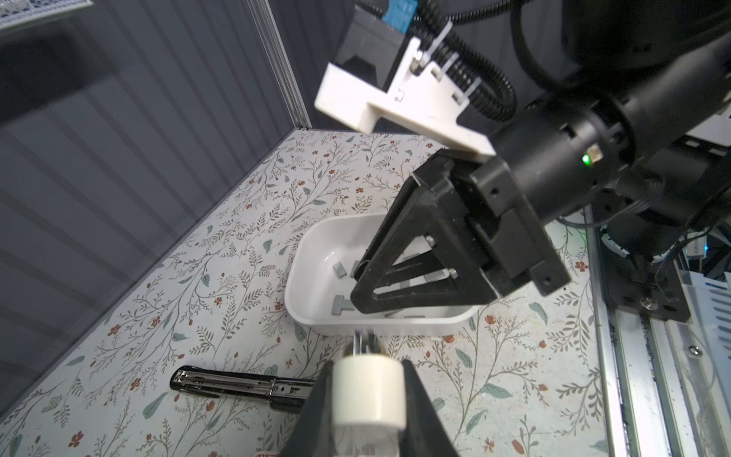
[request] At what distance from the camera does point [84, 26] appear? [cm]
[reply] approximately 40.2 centimeters
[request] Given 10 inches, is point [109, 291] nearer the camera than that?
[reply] nope
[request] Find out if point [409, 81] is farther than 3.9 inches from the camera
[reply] yep
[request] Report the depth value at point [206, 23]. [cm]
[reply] approximately 55.6 centimeters
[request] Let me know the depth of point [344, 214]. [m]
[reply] approximately 0.503 meters
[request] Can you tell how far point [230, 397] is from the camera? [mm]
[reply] approximately 324 millimeters
